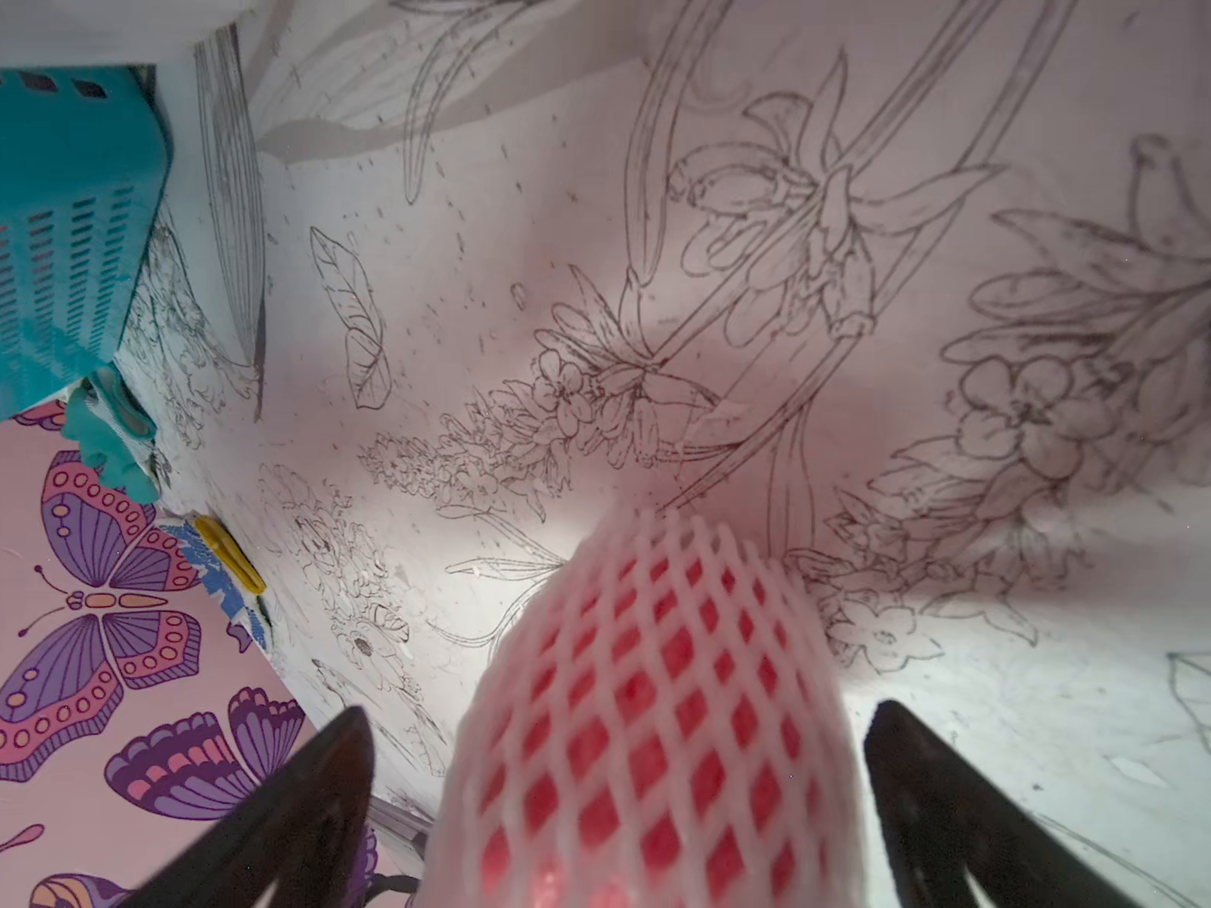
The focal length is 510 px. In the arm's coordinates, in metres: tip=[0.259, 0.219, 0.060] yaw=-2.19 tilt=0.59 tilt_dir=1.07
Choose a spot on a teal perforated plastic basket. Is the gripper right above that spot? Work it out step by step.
Teal perforated plastic basket: at (33, 197)
Going straight down, the gripper lands at: (621, 737)
Gap right in the picture ≈ -0.235 m
Gap up in the picture ≈ 0.072 m
Picture right, in the arm's axes = (cos(yaw), sin(yaw)) = (cos(-2.19), sin(-2.19)) = (-0.580, -0.814)
Picture up, in the arm's axes = (-sin(yaw), cos(yaw)) = (0.814, -0.580)
Move = gap right × picture right + gap up × picture up = -0.235 × (-0.580, -0.814) + 0.072 × (0.814, -0.580) = (0.195, 0.150) m
New position = tip + move = (0.259, 0.219) + (0.195, 0.150) = (0.454, 0.369) m
Length of the move = √(0.195² + 0.150²) = 0.246 m
Lined up (within 0.02 m)? 0.246 ≥ 0.02, so no
